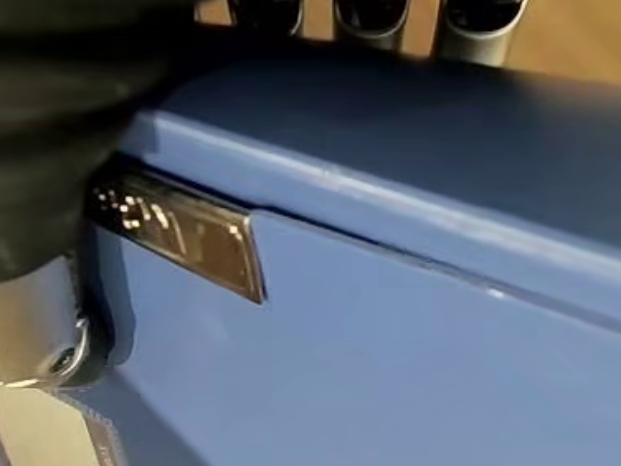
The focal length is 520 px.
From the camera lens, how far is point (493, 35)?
0.370 ft

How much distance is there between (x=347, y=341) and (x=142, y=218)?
0.036 meters

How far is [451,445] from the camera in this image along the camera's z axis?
0.233 feet

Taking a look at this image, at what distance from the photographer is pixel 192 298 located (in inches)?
3.15

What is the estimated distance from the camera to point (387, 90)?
0.268 feet

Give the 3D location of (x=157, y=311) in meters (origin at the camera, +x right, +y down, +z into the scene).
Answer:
(-0.026, 0.013, 0.085)

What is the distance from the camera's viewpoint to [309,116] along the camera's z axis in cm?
7.4

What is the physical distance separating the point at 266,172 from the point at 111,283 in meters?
0.039

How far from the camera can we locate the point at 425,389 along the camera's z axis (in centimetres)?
6.8

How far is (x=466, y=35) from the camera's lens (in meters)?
0.114

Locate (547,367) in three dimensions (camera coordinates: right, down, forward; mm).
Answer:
(26, 15, 60)

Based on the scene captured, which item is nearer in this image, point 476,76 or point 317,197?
point 317,197

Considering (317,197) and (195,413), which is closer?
(317,197)

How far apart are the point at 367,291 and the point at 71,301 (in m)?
0.051

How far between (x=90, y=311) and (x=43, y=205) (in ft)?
0.093

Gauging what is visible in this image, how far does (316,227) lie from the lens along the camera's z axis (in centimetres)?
6.8

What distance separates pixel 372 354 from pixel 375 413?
0.034ft

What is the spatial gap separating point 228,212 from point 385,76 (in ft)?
0.119

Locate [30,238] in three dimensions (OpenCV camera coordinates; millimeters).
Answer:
(-41, 1, 71)

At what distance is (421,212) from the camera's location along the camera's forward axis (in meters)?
0.060
